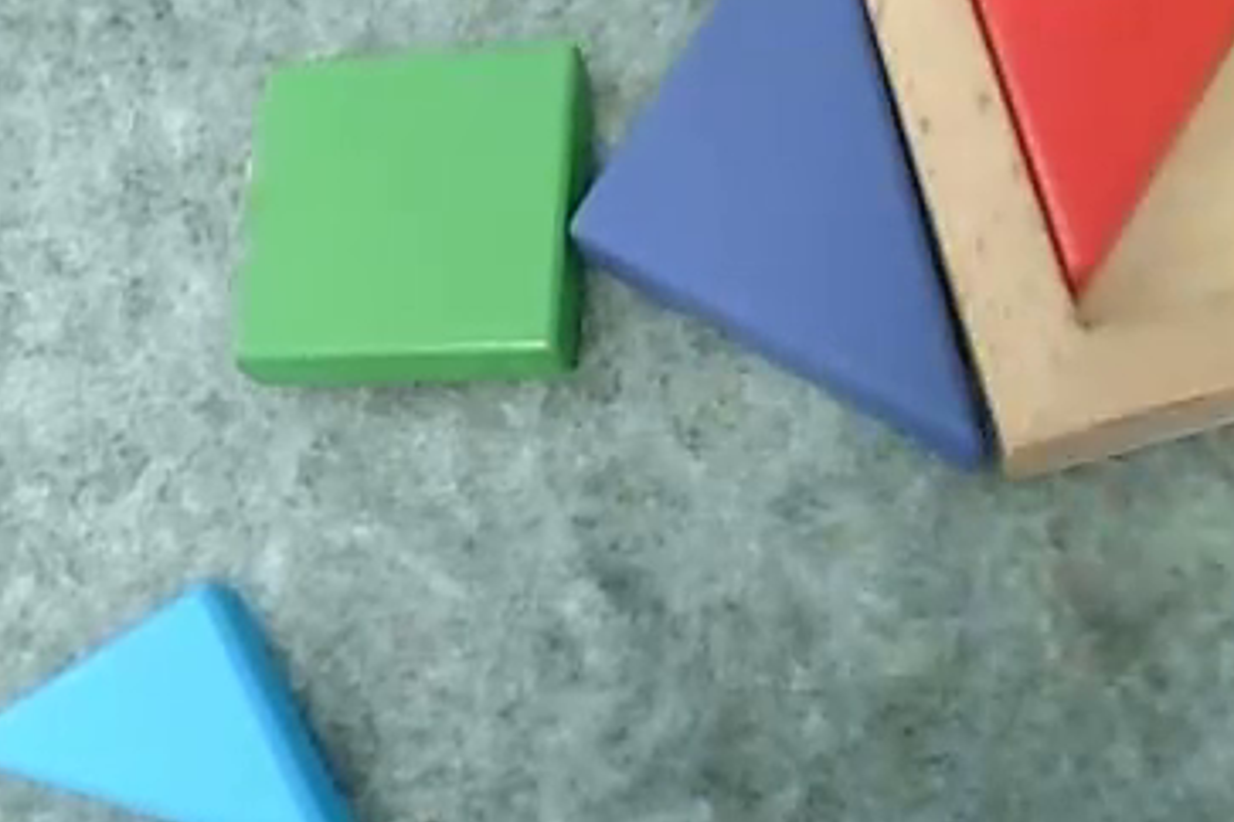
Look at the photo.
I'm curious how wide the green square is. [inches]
1.4 in.

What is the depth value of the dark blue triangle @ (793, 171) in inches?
6.1 in.

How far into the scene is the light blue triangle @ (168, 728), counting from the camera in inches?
6.4 in.

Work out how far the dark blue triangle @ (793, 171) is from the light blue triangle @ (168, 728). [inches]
3.4 in.

